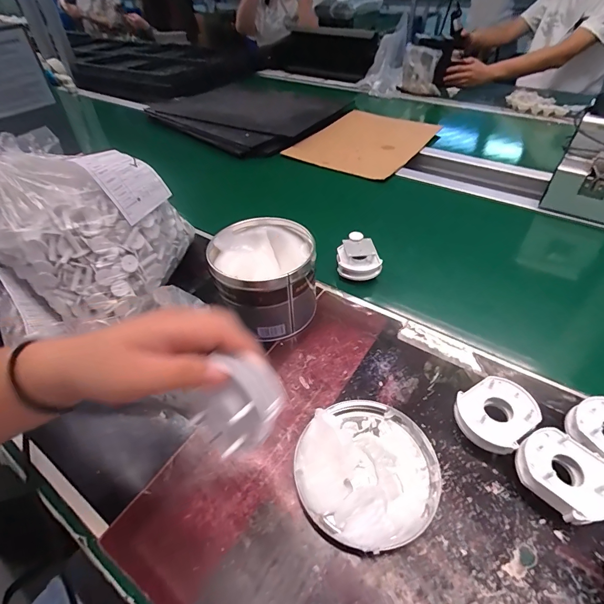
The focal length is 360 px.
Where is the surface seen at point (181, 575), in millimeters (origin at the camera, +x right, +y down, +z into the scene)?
(-94, 215, 280)

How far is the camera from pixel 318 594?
0.890ft

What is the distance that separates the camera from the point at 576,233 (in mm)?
654

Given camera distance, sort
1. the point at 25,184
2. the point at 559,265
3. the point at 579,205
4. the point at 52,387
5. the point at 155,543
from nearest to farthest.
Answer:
the point at 52,387
the point at 155,543
the point at 25,184
the point at 579,205
the point at 559,265

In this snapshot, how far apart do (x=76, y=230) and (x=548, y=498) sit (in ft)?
1.700

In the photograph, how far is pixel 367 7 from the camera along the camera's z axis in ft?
4.301

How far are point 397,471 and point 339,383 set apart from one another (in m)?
0.108

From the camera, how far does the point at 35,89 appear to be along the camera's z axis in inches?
22.98

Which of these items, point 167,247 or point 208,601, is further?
point 167,247

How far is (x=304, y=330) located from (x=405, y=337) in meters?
0.128

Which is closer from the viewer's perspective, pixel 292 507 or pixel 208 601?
pixel 208 601

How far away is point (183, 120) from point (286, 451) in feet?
3.439

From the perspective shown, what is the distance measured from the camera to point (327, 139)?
947mm

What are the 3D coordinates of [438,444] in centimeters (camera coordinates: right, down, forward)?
(13.4, 14.0, 35.0)

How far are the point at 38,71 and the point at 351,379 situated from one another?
720 millimetres

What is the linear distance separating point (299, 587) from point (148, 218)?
41.1cm

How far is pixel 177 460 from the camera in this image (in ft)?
1.135

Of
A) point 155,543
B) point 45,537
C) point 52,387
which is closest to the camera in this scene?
point 52,387

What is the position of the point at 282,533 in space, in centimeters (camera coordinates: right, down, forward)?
(-1.7, 19.6, 30.1)

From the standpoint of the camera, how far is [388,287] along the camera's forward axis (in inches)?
40.88

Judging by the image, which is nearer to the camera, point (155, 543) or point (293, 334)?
point (155, 543)

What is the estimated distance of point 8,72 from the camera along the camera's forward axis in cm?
55.0

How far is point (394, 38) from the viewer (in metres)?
1.190
